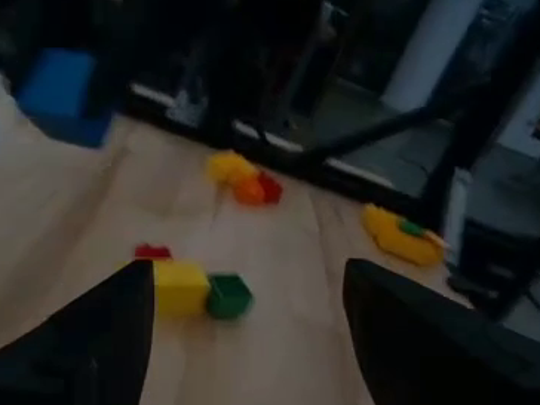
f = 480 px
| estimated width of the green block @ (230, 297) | 0.037 metres |
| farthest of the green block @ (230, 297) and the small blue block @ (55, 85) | the green block |
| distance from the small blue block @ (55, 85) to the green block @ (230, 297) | 0.242 metres |
